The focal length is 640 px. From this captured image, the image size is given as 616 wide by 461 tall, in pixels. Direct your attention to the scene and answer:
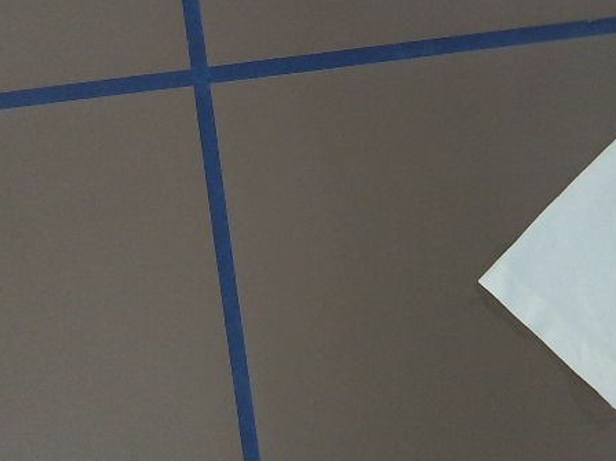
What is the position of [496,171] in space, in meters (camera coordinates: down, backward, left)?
(-0.034, -0.363, -0.107)

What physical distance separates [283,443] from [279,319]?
72mm

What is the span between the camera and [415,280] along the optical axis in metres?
0.366

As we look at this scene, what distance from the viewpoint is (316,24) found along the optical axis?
0.356 m

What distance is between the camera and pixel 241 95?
14.08 inches

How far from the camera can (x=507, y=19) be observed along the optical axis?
14.05 inches

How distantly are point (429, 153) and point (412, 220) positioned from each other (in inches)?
1.54

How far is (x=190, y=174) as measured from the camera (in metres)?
0.360

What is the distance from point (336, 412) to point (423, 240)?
111 millimetres

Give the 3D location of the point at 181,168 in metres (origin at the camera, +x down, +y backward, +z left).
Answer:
(-0.035, -0.360, 0.071)

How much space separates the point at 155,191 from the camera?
1.183 ft

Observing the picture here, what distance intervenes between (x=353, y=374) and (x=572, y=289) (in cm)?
13.4

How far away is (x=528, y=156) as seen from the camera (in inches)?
14.27

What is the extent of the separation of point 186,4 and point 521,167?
20.8 cm

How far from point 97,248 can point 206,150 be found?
8.3 centimetres

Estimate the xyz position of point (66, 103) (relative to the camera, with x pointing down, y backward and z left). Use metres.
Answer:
(-0.071, -0.357, 0.135)

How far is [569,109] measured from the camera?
361 mm

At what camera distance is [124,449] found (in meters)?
0.371
